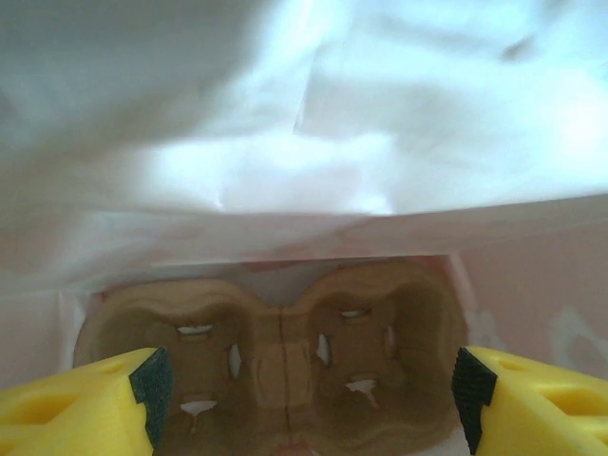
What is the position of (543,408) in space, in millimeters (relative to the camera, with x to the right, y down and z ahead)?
(40, 30, 62)

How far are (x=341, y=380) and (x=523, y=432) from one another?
183 mm

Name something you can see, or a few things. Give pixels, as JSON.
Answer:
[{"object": "pulp carrier", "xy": [275, 351]}]

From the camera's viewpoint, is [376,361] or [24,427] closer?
[24,427]

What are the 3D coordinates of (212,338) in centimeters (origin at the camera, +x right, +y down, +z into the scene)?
(-5.6, 6.8, 22.7)

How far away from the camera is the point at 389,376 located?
0.793 feet

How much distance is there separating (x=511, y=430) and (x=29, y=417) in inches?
3.52

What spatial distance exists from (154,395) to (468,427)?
0.074 m

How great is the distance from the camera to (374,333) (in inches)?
9.67

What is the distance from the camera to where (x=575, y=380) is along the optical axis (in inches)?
2.81

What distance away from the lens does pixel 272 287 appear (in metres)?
0.242

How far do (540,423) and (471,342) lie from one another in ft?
0.685

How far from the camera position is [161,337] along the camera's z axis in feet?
0.726

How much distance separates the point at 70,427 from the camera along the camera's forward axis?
5.9cm

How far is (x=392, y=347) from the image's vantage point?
0.246 metres

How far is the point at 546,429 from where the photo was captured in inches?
2.33
